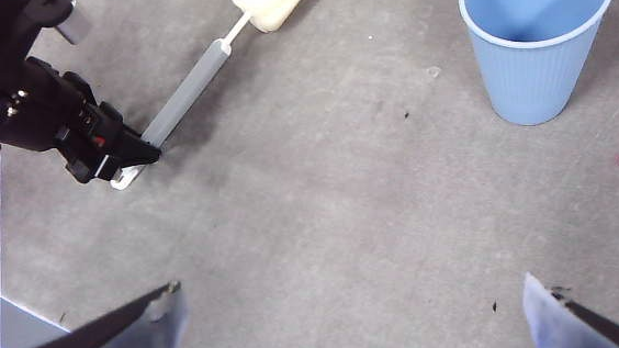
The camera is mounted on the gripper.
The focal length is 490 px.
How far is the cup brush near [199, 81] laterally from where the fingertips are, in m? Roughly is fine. 0.15 m to the left
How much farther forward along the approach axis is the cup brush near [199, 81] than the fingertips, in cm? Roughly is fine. 35 cm
